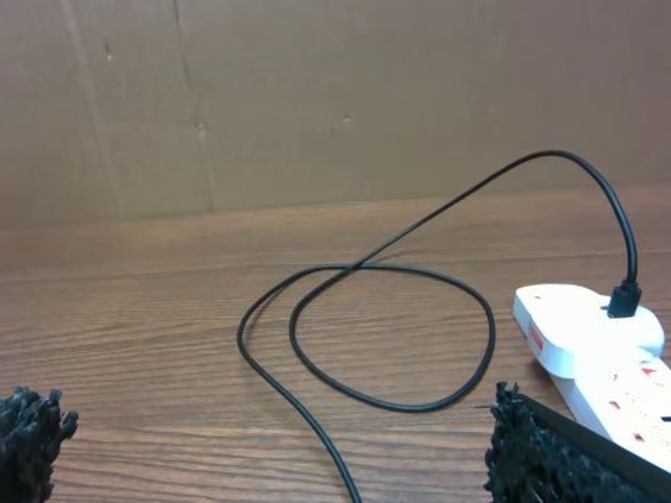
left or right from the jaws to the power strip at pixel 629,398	right
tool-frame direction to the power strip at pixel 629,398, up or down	down
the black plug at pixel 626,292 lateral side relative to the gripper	right
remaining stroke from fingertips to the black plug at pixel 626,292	17 centimetres
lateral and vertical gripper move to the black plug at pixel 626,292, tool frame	21 centimetres right, then 7 centimetres down
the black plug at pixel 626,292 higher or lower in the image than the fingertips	higher
